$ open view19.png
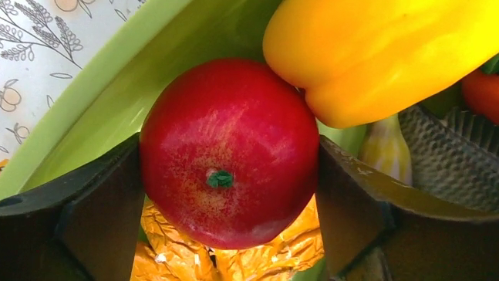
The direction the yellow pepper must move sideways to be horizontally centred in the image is left.
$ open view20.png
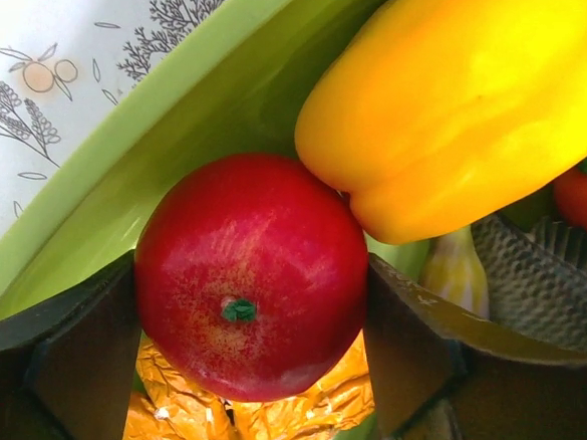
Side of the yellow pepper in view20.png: right.
